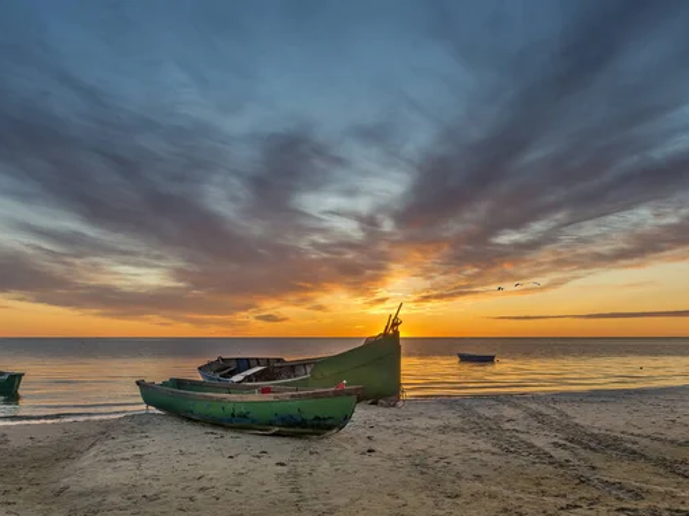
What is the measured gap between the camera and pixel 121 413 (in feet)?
84.5

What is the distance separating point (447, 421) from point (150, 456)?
36.8 ft

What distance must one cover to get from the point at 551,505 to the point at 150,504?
25.0 ft

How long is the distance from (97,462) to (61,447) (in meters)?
3.85

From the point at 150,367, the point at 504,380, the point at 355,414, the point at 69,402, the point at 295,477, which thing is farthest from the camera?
the point at 150,367

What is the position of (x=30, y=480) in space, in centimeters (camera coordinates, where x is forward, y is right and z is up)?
(1175, -778, -552)

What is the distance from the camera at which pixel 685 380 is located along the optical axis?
46.6m

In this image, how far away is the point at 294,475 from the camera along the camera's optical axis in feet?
37.0

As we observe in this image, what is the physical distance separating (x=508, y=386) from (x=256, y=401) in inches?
1216

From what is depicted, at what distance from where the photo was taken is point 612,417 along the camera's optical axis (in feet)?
66.4

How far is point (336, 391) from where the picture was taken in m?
14.5

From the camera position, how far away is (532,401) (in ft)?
82.7

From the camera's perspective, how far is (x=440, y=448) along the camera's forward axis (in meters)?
14.3

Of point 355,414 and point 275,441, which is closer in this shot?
point 275,441

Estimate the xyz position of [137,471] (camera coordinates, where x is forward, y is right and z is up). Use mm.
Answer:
(11495, -4961, -5154)

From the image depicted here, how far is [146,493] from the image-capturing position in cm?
998

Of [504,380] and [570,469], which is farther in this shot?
[504,380]

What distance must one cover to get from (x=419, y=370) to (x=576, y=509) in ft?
181

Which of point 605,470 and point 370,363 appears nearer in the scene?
point 605,470

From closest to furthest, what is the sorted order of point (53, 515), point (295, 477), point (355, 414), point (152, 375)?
point (53, 515)
point (295, 477)
point (355, 414)
point (152, 375)

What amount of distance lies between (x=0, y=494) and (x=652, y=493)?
13.7 m

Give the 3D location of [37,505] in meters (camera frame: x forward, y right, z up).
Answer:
(9.63, -6.24, -5.05)

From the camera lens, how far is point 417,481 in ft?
36.0
